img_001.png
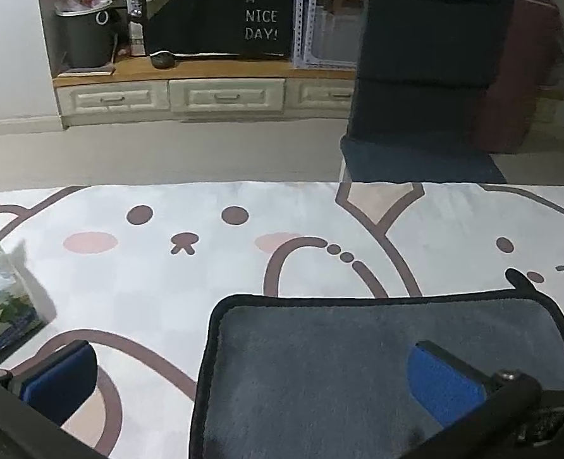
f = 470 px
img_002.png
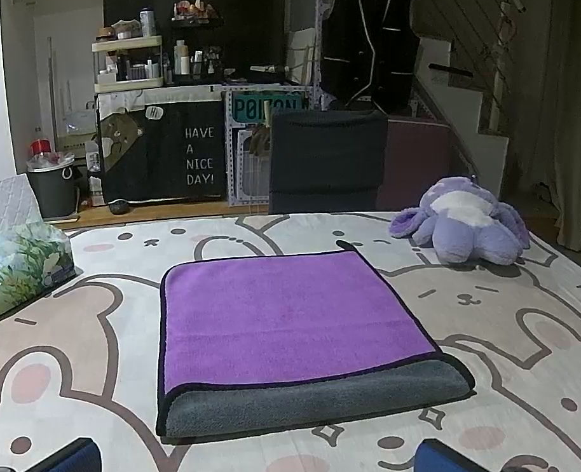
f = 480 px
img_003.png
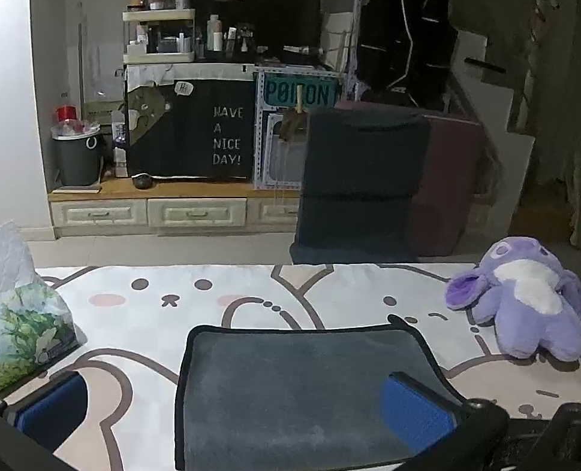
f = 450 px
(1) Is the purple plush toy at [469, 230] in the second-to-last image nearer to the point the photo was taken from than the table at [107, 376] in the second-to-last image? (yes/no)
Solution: No.
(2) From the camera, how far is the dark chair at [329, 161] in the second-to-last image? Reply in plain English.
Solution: The dark chair at [329, 161] in the second-to-last image is at a depth of 1460 mm.
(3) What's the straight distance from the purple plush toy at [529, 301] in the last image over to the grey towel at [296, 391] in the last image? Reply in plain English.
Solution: The distance of the purple plush toy at [529, 301] in the last image from the grey towel at [296, 391] in the last image is about 337 mm.
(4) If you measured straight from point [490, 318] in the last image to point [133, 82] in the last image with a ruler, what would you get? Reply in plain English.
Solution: The direct distance between point [490, 318] in the last image and point [133, 82] in the last image works out to 1838 mm.
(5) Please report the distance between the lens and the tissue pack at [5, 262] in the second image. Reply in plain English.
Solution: The depth of the tissue pack at [5, 262] in the second image is 504 mm.
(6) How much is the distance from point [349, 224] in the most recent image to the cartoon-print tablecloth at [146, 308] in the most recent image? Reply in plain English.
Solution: Taking depth into account, point [349, 224] in the most recent image and the cartoon-print tablecloth at [146, 308] in the most recent image are 901 mm apart.
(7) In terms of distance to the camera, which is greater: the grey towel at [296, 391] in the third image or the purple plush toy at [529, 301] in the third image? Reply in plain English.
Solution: Of the grey towel at [296, 391] in the third image and the purple plush toy at [529, 301] in the third image, the one with the larger depth is the purple plush toy.
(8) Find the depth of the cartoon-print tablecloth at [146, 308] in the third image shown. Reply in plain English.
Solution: The scene depth at the cartoon-print tablecloth at [146, 308] in the third image shown is 540 mm.
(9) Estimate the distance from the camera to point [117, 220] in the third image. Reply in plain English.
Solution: Measured from the camera, point [117, 220] in the third image is 2084 mm away.
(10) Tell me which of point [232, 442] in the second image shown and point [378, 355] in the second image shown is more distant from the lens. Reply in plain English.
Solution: Between point [232, 442] in the second image shown and point [378, 355] in the second image shown, the object deeper in the scene is point [378, 355] in the second image shown.
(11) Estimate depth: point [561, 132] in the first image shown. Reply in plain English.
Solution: Point [561, 132] in the first image shown lies at roughly 2158 mm from the camera.
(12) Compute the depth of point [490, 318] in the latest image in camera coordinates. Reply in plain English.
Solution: The z-distance from the camera to point [490, 318] in the latest image is 565 mm.
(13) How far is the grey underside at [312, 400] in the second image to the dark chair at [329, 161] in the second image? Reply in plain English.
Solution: The dark chair at [329, 161] in the second image lies at a distance from the grey underside at [312, 400] in the second image of about 1140 mm.
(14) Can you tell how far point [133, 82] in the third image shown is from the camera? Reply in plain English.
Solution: From where the picture was taken, point [133, 82] in the third image shown is about 1887 mm away.
